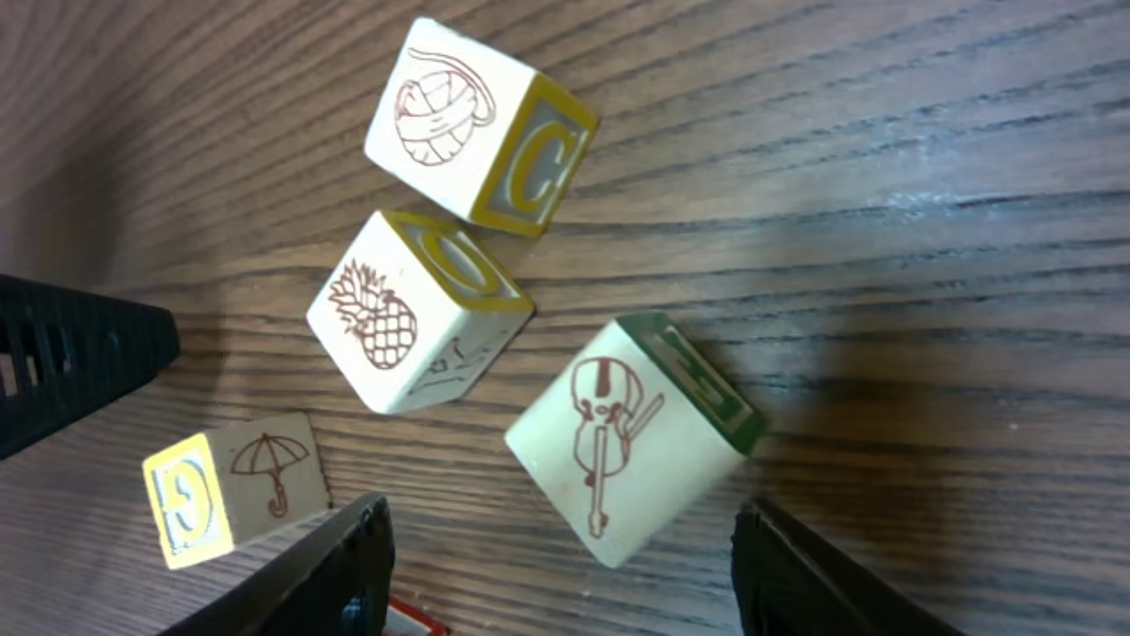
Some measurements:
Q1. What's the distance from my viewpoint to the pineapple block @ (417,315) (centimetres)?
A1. 10.9 centimetres

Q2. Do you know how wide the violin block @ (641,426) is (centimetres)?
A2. 3.8 centimetres

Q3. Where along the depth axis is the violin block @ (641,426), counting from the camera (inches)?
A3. 3.5 inches

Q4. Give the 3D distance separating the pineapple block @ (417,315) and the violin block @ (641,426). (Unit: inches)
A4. 1.9 inches

